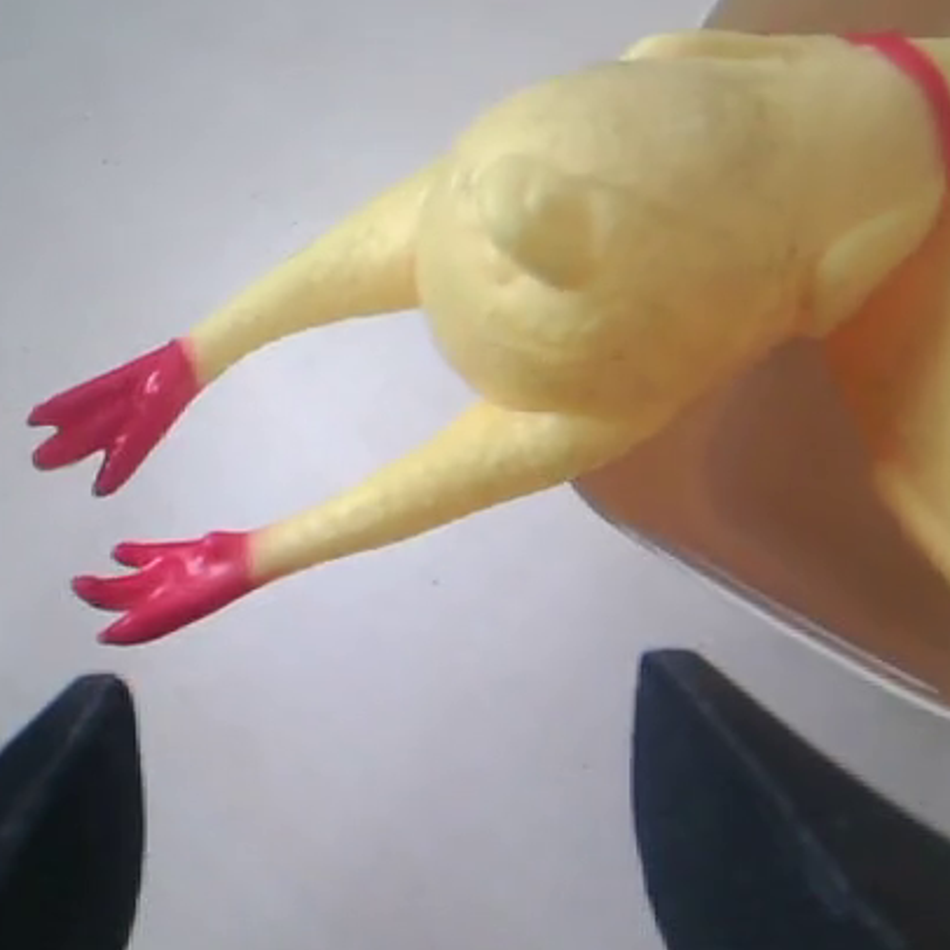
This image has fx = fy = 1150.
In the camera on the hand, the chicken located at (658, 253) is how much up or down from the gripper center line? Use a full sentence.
Measured in the wrist cam image, the chicken located at (658, 253)'s vertical distance from the end effector's aim line is 28 millimeters up.
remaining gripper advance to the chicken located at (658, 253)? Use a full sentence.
Counting only the direction the gripper points, the chicken located at (658, 253) is ahead of the jaw tips by 126 millimeters.
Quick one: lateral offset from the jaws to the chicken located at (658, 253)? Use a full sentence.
The off-center distance of the chicken located at (658, 253) from the gripper centerline is 57 millimeters to the right.
